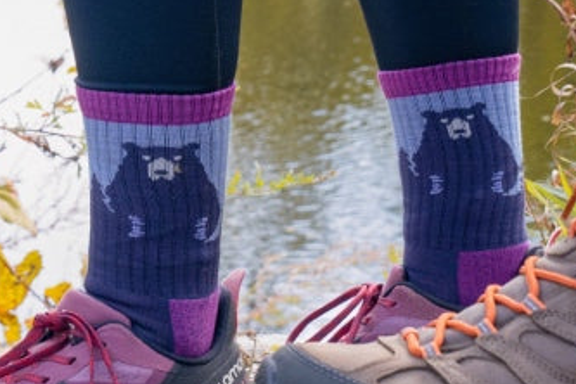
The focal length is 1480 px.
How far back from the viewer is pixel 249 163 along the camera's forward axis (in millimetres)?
4607

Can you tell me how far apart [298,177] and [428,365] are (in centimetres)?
180

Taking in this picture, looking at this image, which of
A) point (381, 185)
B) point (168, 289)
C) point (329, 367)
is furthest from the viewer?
point (381, 185)

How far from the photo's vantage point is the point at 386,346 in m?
1.32

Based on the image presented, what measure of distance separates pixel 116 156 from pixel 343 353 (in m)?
0.33

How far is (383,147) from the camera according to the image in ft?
15.2

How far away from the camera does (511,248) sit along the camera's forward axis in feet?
5.48

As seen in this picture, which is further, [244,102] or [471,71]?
[244,102]

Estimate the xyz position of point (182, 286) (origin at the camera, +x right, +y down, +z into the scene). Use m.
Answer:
(-0.11, 0.10, 1.52)

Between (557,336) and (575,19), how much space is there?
4.01ft

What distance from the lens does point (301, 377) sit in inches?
50.6

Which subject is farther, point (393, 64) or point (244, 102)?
point (244, 102)

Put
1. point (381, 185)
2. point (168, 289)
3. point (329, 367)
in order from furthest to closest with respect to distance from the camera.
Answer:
point (381, 185) > point (168, 289) > point (329, 367)

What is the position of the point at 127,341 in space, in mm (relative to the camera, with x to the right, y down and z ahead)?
(-162, 151, 1511)

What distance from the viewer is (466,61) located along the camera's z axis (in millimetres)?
1628

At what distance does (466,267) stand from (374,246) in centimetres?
219

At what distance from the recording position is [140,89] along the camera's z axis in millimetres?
1447

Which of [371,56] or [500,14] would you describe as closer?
[500,14]

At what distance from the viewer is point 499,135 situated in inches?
65.2

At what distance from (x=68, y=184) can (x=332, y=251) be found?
82 centimetres

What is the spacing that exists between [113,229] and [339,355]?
1.04 feet

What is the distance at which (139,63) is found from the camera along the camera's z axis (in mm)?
1443

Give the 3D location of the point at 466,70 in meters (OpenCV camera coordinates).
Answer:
(0.20, -0.14, 1.63)
